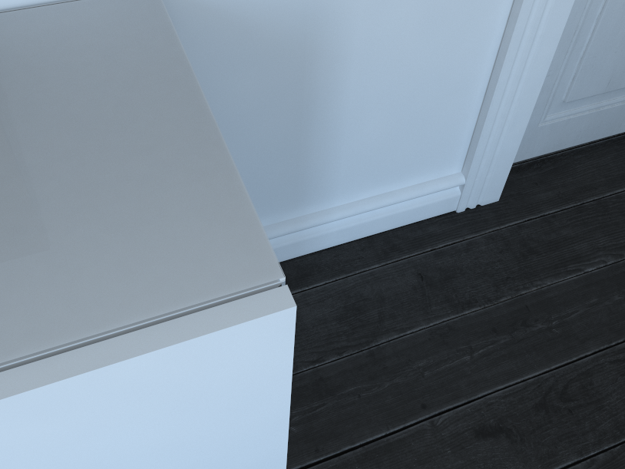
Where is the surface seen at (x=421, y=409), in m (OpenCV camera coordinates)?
(0.21, 0.33, 1.34)

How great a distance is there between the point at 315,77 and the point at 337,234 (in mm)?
459

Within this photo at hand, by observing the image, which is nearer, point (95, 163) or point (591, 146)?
point (591, 146)

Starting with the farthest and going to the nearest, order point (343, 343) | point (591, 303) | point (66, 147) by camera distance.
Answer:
point (66, 147)
point (591, 303)
point (343, 343)

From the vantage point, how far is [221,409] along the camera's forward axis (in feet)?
2.33

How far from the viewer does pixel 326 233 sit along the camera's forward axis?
4.99 ft

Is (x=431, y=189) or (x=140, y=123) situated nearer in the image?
(x=431, y=189)

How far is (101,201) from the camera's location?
32.3ft

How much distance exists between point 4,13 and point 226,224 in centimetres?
433

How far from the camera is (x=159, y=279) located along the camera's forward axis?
10.1 metres

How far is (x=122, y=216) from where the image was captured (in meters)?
9.96

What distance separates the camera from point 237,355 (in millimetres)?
638

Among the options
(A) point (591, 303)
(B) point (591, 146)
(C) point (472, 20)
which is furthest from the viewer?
(B) point (591, 146)

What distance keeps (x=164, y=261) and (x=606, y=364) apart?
30.0 feet

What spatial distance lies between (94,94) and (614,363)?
9.43 metres

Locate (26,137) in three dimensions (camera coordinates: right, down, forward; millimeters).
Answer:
(-3994, -1348, 9318)

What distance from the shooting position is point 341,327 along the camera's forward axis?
1444 mm

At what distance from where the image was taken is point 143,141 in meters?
10.1

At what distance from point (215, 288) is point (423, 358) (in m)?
9.06

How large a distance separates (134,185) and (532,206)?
29.5 ft

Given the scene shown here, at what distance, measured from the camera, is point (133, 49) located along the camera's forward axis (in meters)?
9.89

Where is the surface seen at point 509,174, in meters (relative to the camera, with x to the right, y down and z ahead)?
(0.51, -0.16, 1.75)

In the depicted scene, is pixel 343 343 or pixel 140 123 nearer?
pixel 343 343
